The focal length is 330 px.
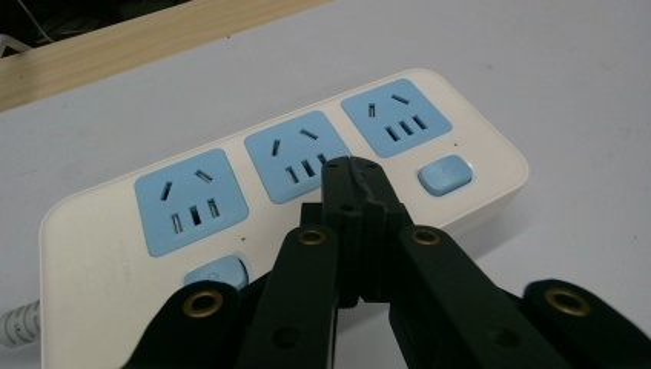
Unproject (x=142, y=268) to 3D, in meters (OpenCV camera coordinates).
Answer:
(-0.057, 0.026, 0.103)

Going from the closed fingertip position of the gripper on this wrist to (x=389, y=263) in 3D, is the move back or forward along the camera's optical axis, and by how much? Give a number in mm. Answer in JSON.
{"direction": "back", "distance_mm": 32}

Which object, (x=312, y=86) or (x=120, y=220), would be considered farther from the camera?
(x=312, y=86)

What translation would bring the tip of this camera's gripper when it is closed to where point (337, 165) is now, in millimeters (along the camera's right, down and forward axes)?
(-7, -8, -13)

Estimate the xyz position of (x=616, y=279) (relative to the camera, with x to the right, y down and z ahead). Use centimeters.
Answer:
(11.0, 3.6, 12.5)

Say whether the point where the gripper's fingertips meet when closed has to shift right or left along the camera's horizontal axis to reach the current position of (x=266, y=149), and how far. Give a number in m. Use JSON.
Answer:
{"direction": "left", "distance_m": 0.032}

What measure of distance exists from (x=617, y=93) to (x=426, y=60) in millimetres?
102

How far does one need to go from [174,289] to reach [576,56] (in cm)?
24.1

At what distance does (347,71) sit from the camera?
194mm

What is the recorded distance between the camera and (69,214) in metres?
0.11

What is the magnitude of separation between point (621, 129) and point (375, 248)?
6.46 inches

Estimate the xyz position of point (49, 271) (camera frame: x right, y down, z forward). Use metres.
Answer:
(-0.086, 0.027, 0.103)

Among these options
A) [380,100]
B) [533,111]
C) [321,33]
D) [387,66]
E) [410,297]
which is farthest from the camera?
[321,33]

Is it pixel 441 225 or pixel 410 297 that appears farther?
pixel 441 225

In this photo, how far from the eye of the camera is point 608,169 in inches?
5.95

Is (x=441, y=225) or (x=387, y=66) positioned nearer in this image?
(x=441, y=225)

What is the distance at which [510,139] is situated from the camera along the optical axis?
0.16 metres

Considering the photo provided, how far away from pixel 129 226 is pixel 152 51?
18.7 cm

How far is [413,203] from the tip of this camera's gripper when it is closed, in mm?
20

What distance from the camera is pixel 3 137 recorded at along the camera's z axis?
17.5 centimetres

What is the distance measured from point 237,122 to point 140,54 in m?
0.13

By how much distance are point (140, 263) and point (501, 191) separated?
0.395ft

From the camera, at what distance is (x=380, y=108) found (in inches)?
5.33

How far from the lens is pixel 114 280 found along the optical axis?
10.1 centimetres

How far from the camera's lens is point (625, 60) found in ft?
0.63

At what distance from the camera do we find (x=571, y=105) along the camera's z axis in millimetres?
173

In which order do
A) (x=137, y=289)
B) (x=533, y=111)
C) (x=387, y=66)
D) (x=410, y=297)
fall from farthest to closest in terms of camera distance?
(x=387, y=66)
(x=533, y=111)
(x=137, y=289)
(x=410, y=297)
